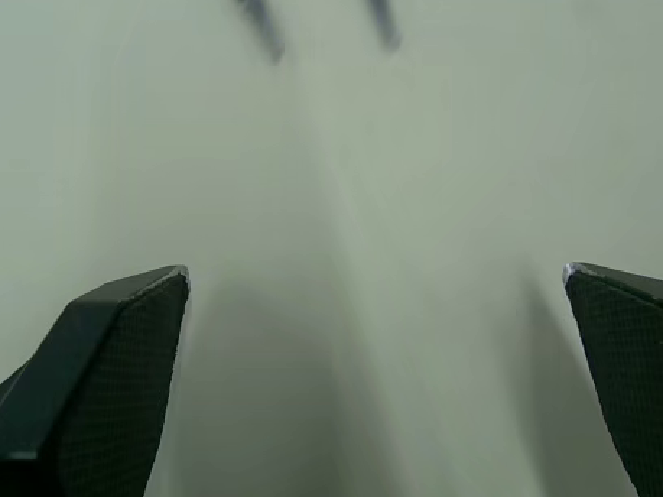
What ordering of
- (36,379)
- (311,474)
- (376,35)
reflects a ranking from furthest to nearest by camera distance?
(376,35)
(311,474)
(36,379)

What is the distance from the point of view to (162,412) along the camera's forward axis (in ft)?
0.29

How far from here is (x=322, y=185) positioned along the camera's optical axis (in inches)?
4.80

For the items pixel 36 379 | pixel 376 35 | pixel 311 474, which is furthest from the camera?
pixel 376 35

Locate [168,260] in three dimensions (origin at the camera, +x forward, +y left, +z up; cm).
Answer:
(11.2, 3.2, -0.2)

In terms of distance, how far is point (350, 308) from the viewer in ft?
0.36

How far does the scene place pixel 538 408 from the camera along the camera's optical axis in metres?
0.10

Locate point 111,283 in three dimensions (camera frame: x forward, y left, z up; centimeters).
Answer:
(8.6, 3.3, -0.5)

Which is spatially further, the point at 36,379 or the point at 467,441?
the point at 467,441

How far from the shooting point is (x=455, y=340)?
10.8 centimetres

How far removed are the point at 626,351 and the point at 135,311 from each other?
0.07 meters

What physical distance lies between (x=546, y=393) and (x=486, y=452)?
16mm

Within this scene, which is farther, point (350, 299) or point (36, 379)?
point (350, 299)

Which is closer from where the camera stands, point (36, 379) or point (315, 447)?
point (36, 379)

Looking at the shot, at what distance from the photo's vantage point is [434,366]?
0.347 feet

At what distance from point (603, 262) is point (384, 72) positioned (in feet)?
0.22

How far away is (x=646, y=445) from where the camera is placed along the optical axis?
7.7 cm

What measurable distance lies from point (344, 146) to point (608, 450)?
0.256 ft

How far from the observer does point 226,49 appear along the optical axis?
13.8cm

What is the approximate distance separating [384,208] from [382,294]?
1.9 centimetres

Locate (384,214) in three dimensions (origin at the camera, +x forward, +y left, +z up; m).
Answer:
(0.118, -0.011, 0.007)

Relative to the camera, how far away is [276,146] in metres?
0.13

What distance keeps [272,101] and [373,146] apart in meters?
0.03
